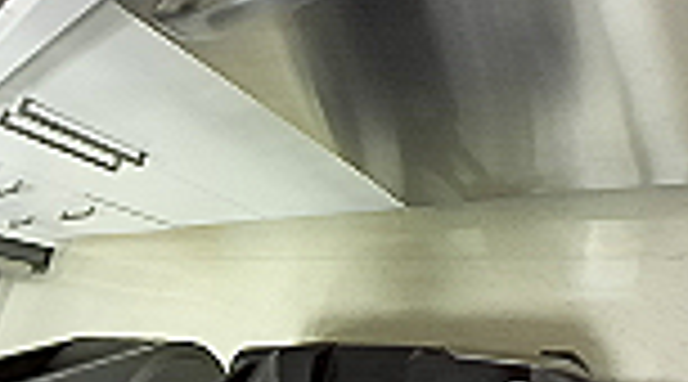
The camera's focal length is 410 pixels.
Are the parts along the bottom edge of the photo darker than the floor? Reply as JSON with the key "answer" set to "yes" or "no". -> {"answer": "yes"}
What distance separates the surface at (x=681, y=249) from the camera (cm)? -> 71.5 cm
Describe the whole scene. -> A blurry, tilted view shows a pale cream floor with a white panelled unit on the left and a shiny grey surface at the top. The white unit has a slotted, dark-edged feature and some small curved shapes on it. Dark gripper parts show along the bottom edge.
What's the range from the camera to the surface at (x=640, y=343) (cm)? -> 69.6 cm
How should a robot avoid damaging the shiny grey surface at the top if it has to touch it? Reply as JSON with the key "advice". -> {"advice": "Touch it gently with soft, clean fingertips and avoid dragging hard edges across it, since a shiny surface can scratch or smudge."}
